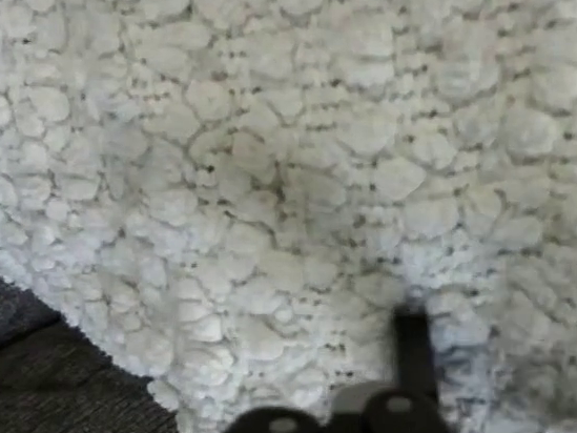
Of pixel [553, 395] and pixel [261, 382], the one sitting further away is pixel [261, 382].
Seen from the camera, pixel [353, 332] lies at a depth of 163 mm.
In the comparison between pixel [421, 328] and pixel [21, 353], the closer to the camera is pixel [421, 328].
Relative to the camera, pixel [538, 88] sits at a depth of 135 mm.
